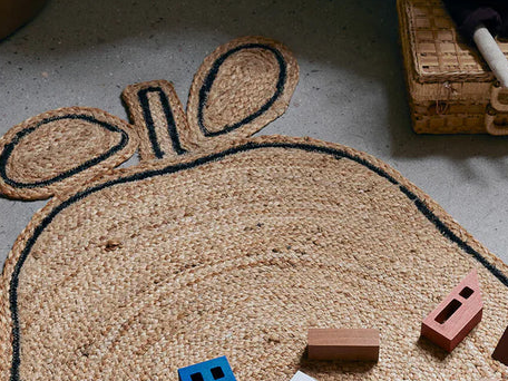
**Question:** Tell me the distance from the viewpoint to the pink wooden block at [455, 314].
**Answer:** 5.2 feet

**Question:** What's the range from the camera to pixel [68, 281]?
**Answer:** 5.4 feet

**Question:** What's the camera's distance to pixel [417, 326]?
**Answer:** 5.3 feet

